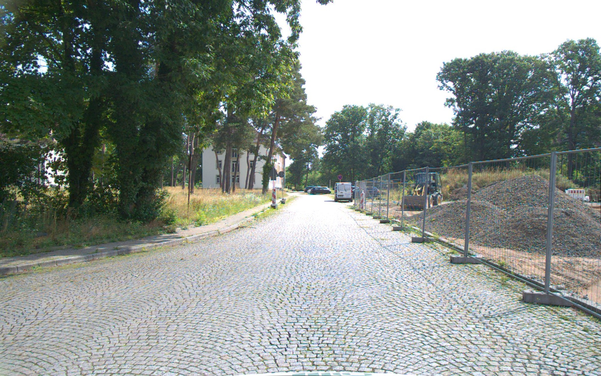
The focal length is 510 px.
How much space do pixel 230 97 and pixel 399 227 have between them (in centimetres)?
754

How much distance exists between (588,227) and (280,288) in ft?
37.0

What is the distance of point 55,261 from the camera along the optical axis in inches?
425

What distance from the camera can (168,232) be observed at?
1651 centimetres

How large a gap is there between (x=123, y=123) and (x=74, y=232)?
152 inches

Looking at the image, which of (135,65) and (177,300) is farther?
(135,65)

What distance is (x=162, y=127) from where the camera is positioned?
16.5 metres

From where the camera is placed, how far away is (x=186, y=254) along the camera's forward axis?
11.6 m

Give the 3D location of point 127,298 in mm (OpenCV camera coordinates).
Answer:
(-2431, 1471, 6897)

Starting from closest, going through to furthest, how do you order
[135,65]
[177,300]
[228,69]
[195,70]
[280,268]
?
[177,300] → [280,268] → [195,70] → [135,65] → [228,69]

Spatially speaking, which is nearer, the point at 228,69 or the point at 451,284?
the point at 451,284

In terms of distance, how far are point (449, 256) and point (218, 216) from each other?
14.5 metres

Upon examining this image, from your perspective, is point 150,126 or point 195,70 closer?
point 195,70

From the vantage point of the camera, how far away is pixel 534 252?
14357 mm

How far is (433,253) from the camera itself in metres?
11.5

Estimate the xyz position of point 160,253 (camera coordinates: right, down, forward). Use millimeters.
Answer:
(-3425, 1550, 11915)

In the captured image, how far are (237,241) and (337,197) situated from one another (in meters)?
39.3

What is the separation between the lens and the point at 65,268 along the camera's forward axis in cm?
1001

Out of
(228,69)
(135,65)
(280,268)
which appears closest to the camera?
(280,268)

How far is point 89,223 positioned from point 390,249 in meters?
8.79

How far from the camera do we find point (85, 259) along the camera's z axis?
37.6ft

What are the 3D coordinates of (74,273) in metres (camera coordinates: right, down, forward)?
(-4.25, 1.55, 9.32)

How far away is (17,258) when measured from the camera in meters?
10.9
